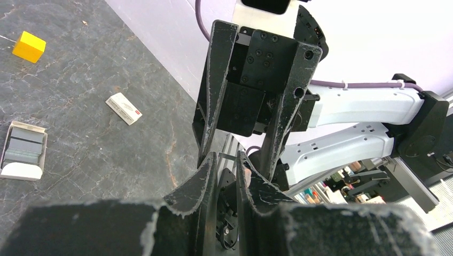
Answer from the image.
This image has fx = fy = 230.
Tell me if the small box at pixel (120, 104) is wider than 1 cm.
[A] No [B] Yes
[B]
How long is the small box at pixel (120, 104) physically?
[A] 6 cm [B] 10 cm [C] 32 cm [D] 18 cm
[A]
